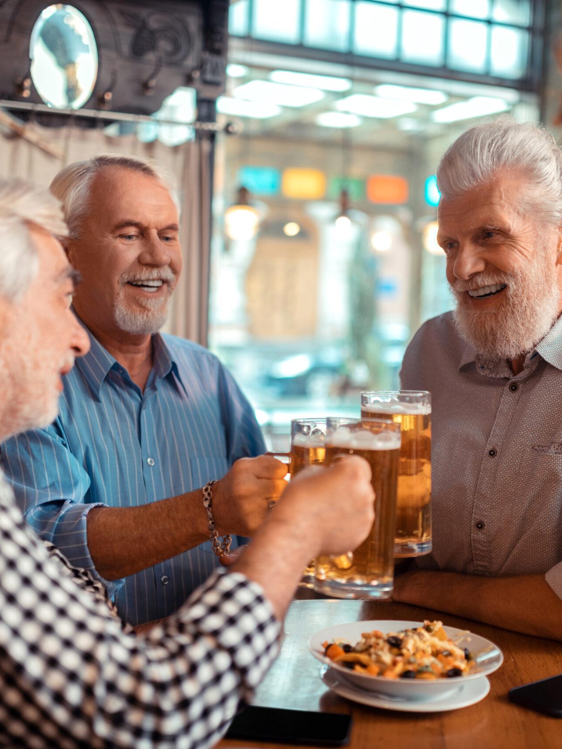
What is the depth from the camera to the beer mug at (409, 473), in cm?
147.1
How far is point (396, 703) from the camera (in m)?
1.334
